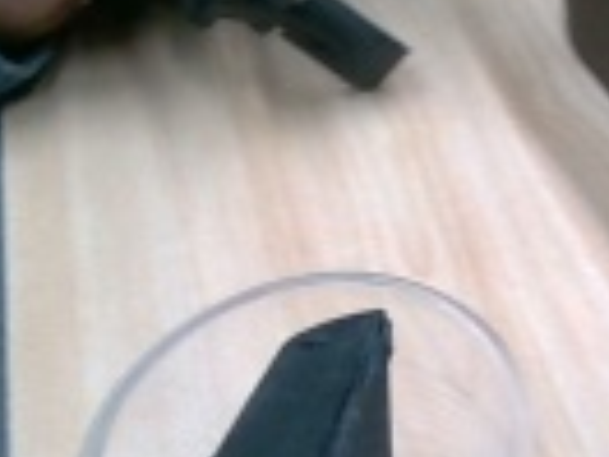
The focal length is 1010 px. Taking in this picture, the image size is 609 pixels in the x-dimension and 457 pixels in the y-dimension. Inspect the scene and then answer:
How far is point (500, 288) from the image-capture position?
0.957ft

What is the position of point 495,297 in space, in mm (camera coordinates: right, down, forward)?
(56, 20, 290)

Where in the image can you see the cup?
[468,454]

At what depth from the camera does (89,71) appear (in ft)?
1.42

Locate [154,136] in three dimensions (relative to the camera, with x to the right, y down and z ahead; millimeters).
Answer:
(-52, -33, 391)

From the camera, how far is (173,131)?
0.39 meters

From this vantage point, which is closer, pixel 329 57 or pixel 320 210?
pixel 320 210

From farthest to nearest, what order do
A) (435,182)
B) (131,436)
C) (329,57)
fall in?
1. (329,57)
2. (435,182)
3. (131,436)

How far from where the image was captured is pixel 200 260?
1.101ft

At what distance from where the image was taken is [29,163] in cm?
39.8

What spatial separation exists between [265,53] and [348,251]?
0.12m

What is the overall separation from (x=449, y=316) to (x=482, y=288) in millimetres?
127

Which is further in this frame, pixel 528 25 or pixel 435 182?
pixel 528 25

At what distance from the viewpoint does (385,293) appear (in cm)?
17.7

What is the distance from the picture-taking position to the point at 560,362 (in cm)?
26.7

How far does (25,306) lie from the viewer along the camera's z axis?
343 mm

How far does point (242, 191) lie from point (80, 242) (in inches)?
2.19

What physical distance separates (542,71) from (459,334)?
0.700 feet
